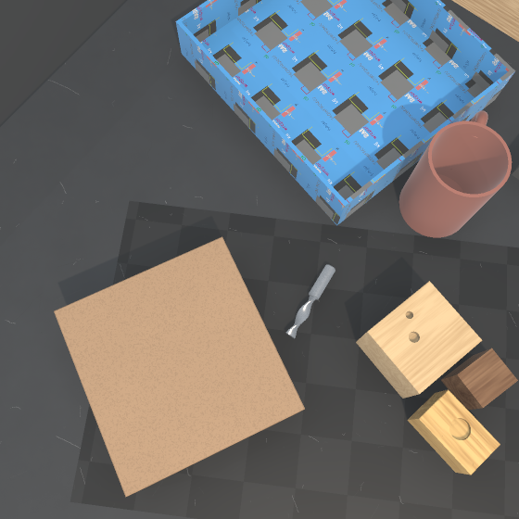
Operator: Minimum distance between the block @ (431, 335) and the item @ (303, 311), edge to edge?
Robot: 5 centimetres
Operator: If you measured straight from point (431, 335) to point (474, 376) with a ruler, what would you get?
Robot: 5 centimetres
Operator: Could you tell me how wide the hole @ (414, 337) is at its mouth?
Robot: 1 centimetre
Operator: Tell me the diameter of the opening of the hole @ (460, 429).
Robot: 2 centimetres
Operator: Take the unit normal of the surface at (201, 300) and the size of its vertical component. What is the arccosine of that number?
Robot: 0°
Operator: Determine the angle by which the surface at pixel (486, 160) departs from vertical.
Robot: 0°
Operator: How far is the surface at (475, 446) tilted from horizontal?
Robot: 0°
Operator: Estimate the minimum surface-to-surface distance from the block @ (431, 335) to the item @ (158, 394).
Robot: 8 centimetres
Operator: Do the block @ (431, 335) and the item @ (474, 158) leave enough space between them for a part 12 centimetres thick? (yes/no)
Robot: no
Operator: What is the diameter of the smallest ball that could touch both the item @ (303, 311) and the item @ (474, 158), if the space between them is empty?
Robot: 9 centimetres
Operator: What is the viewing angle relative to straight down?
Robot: 16°
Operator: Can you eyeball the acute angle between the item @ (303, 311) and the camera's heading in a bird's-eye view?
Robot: 29°
